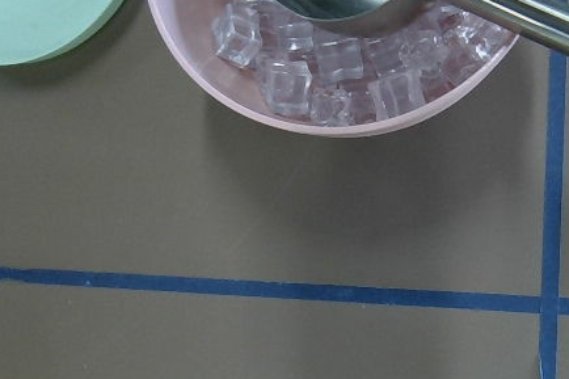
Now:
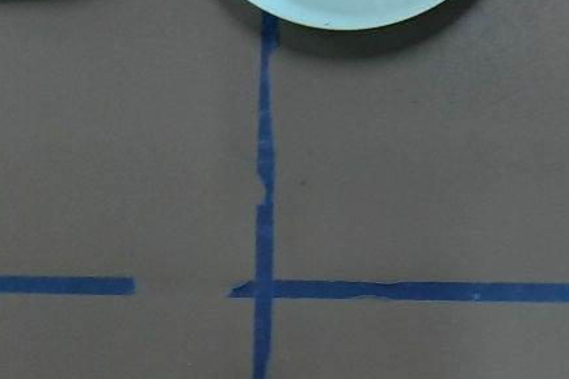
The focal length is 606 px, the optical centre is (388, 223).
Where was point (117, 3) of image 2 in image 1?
out of view
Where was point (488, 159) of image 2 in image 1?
[108, 172]
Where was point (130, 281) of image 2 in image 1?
out of view
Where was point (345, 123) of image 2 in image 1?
[6, 139]
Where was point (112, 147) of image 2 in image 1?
out of view
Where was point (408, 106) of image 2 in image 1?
[53, 127]
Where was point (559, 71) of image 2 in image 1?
[167, 103]
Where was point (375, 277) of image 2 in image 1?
[15, 263]
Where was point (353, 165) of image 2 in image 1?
[8, 173]
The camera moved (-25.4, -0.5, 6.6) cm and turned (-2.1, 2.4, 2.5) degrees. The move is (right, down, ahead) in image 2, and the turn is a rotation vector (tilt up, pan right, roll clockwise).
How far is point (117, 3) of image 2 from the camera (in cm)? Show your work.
Same point in image 1: out of view, so can't triangulate
Depth by eye ≈ 34.5 cm
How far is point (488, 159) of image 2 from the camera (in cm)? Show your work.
Same point in image 1: (108, 172)
Lens distortion: small
Corrected for the turn = (108, 172) rotated by (2.1, -2.4, -2.5) degrees = (73, 161)
Parallax in x = 73 − 488 = -415 px
Pixels from centre = 73 − 388 = -315 px
Depth = (focal length × move right − pixels from centre × move ahead) / parallax = (606 × (-25.4) − (-315) × 6.6) / (-415) = (-15392.4 − (-2079)) / (-415) = -13313.4 / (-415) = 32.1 cm
